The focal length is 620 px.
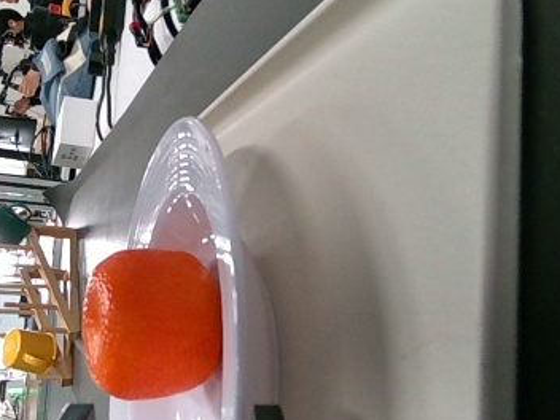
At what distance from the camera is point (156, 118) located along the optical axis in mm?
513

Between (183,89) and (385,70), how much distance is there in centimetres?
27.7

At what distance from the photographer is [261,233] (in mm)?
255

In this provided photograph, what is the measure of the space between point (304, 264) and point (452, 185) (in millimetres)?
76

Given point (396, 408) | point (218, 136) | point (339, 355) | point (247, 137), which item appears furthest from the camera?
point (218, 136)

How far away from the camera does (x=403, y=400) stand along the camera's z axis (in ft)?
0.51

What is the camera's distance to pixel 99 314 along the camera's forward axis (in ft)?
0.81

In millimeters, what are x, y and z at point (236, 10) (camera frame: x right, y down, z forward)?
(-24, -108, 335)

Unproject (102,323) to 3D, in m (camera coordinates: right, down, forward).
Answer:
(-0.073, 0.047, 0.245)

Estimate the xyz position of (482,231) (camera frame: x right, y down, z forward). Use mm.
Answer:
(38, 4, 122)

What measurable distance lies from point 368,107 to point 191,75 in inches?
9.82

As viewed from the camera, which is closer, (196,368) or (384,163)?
(384,163)

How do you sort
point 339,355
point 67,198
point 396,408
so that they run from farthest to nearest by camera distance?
1. point 67,198
2. point 339,355
3. point 396,408

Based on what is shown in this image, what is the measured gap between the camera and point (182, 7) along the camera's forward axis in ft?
1.49

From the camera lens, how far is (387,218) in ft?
0.56

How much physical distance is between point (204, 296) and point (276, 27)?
0.12m

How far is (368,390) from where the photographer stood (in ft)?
0.56

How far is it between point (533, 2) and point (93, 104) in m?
1.08

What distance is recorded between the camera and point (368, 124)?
187mm

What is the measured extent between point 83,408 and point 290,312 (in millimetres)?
89

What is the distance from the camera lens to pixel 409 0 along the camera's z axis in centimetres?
17.4

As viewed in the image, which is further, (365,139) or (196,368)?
(196,368)

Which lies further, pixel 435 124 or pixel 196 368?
pixel 196 368
